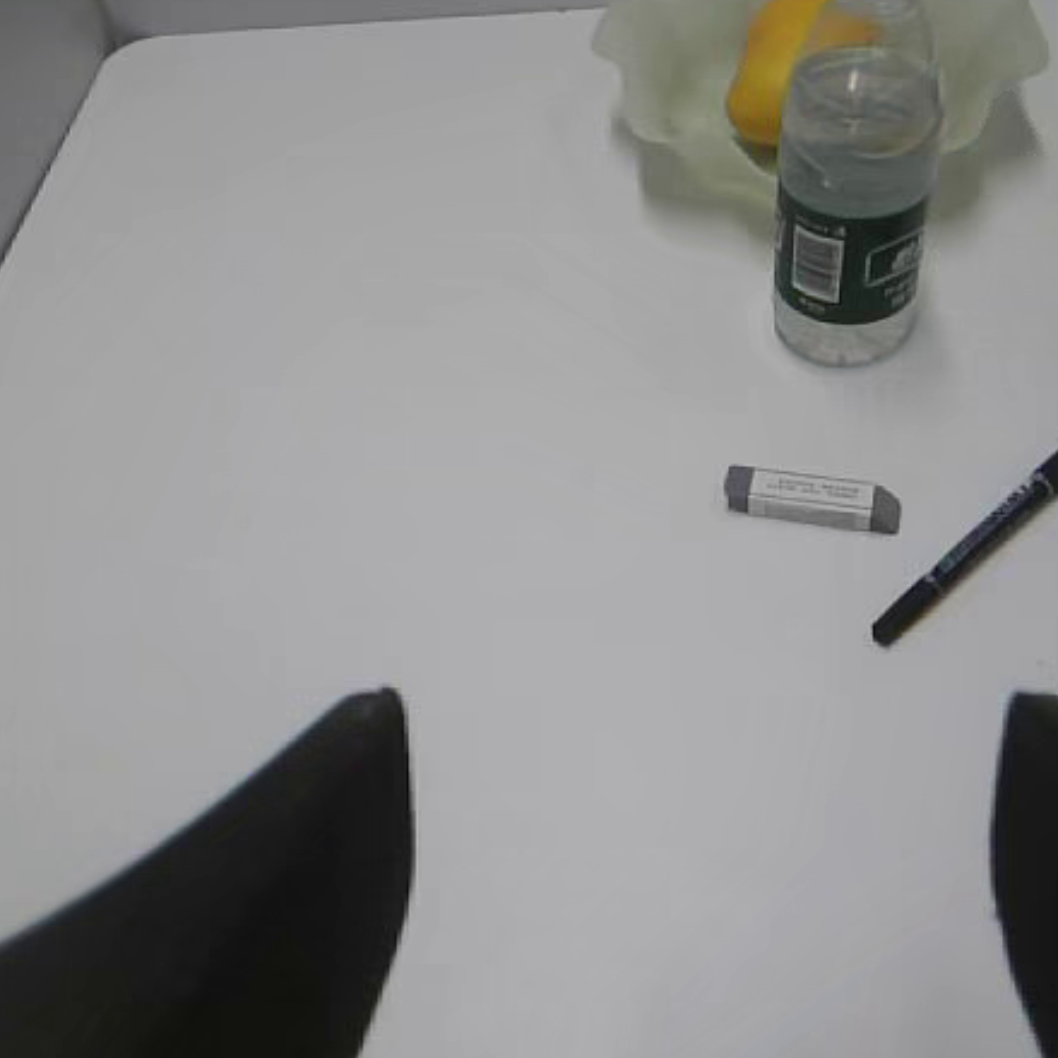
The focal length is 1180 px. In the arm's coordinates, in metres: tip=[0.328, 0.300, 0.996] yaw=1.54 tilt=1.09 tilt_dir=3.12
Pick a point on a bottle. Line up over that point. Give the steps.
Bottle: pixel (859, 111)
Going straight down, the gripper lands: below the image
Offset right in the image ≈ 0.058 m
Offset up in the image ≈ 0.306 m
Image right, in the arm's axes = (cos(yaw), sin(yaw)) = (cos(1.54), sin(1.54)) = (0.031, 1.000)
Image up, in the arm's axes = (-sin(yaw), cos(yaw)) = (-1.000, 0.031)
Move = offset right · image right + offset up · image up = 0.058 · (0.031, 1.000) + 0.306 · (-1.000, 0.031) = (-0.304, 0.067) m
Target = tip + move = (0.328, 0.300) + (-0.304, 0.067) = (0.024, 0.367) m
Length of the move = √((-0.304)² + 0.067²) = 0.311 m
Lined up before moving (within 0.02 m)? 0.311 ≥ 0.02, so no
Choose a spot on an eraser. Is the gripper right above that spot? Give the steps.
Eraser: pixel (845, 503)
Going straight down, the gripper lands: below the image
Offset right in the image ≈ 0.056 m
Offset up in the image ≈ 0.221 m
Image right, in the arm's axes = (cos(yaw), sin(yaw)) = (cos(1.54), sin(1.54)) = (0.031, 1.000)
Image up, in the arm's axes = (-sin(yaw), cos(yaw)) = (-1.000, 0.031)
Move = offset right · image right + offset up · image up = 0.056 · (0.031, 1.000) + 0.221 · (-1.000, 0.031) = (-0.219, 0.063) m
Target = tip + move = (0.328, 0.300) + (-0.219, 0.063) = (0.109, 0.363) m
Length of the move = √((-0.219)² + 0.063²) = 0.228 m
Lined up (within 0.02 m)? 0.228 ≥ 0.02, so no
